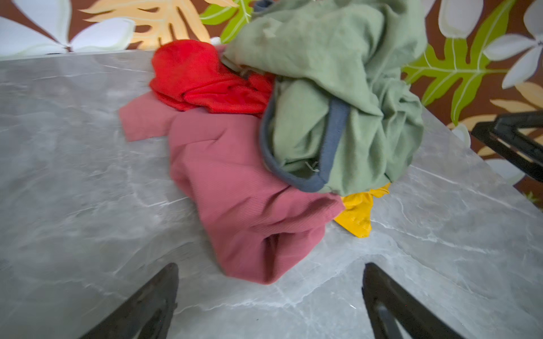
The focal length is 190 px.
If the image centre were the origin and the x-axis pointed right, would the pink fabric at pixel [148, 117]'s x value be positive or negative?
negative

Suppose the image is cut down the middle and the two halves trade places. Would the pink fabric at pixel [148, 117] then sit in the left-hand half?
no

